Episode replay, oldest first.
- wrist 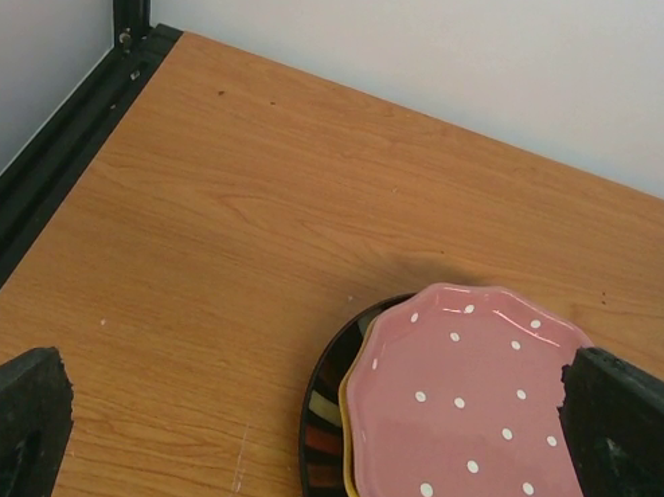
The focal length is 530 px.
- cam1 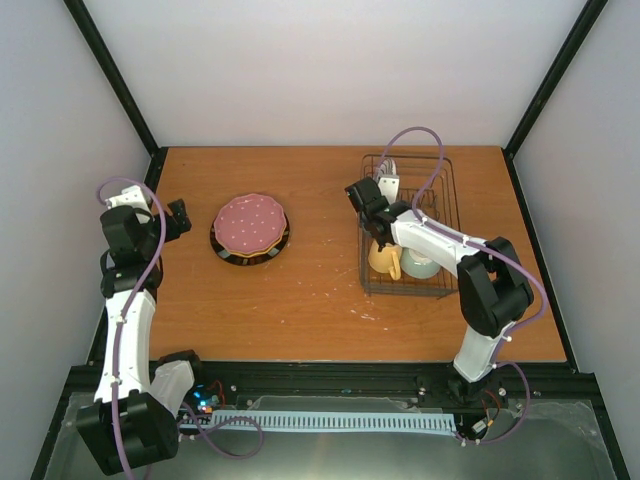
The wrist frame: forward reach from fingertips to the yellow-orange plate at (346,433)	136 mm
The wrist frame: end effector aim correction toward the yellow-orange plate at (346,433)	18 mm to the right, then 174 mm down
